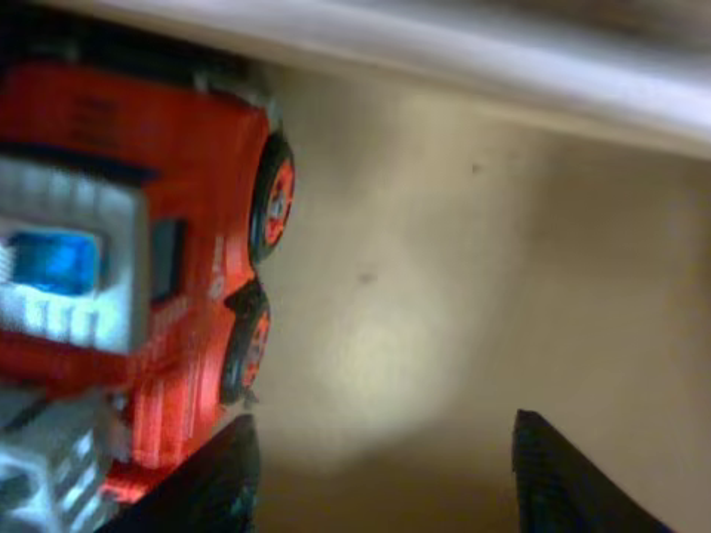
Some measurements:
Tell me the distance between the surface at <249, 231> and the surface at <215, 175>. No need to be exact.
about 16 millimetres
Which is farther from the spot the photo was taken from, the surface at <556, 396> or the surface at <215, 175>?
the surface at <556, 396>
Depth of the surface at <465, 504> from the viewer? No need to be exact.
about 175 millimetres
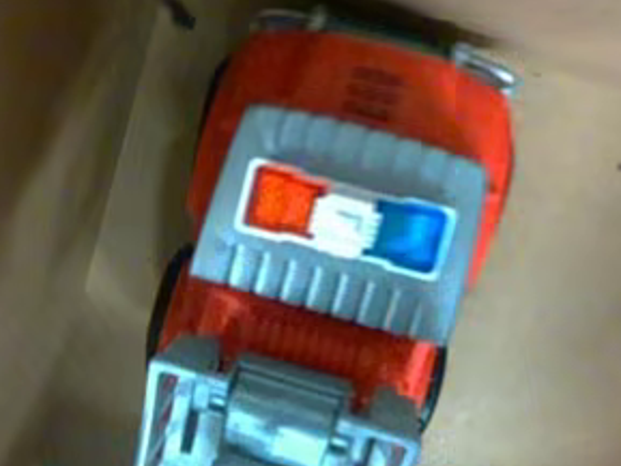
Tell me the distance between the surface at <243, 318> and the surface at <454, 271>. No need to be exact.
about 32 millimetres
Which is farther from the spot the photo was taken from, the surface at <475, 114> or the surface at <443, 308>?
the surface at <475, 114>
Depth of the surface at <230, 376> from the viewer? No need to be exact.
about 97 millimetres
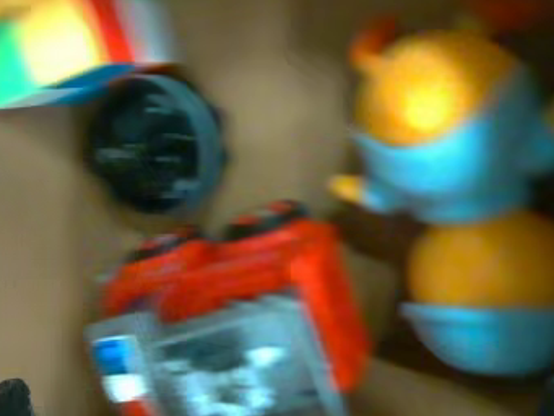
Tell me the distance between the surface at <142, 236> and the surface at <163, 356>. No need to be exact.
about 85 millimetres
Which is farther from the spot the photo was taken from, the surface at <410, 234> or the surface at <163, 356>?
the surface at <410, 234>
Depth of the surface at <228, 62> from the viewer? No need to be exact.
about 200 millimetres
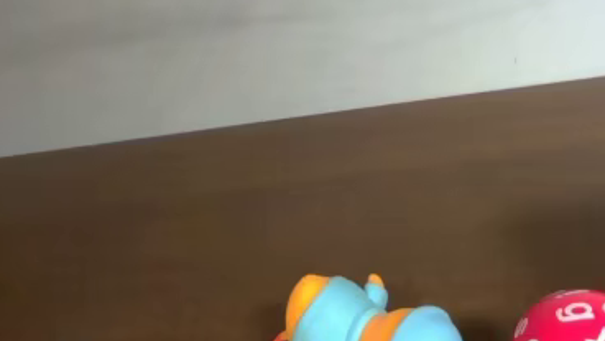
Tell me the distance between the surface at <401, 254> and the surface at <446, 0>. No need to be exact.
about 309 millimetres
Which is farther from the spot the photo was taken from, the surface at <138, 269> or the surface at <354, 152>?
the surface at <354, 152>
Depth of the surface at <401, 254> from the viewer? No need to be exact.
about 377 millimetres
